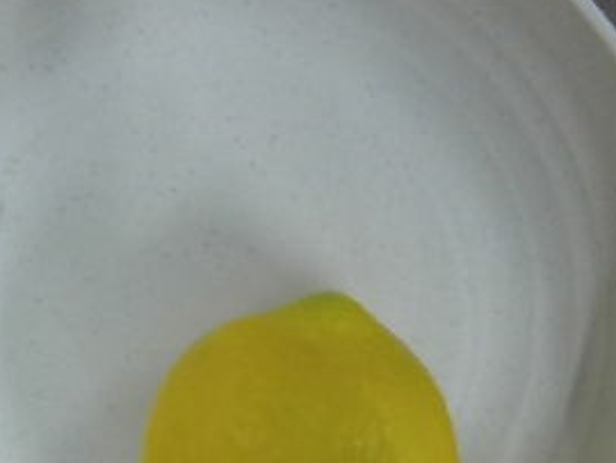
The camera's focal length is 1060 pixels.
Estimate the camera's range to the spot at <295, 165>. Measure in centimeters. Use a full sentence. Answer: The range from the camera to the spot at <295, 165> is 22.2 centimeters.
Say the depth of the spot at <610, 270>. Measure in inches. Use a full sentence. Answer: Seen from the camera, the spot at <610, 270> lies at a depth of 8.8 inches.
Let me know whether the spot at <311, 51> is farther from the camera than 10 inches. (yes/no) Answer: no
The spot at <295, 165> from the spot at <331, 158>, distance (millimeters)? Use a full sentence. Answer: As the crow flies, the spot at <295, 165> to the spot at <331, 158> is 8 millimeters.
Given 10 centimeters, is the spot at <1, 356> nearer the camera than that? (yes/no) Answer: no
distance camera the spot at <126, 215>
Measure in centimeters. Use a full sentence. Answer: Looking through the camera, the spot at <126, 215> is about 22.1 centimeters away.
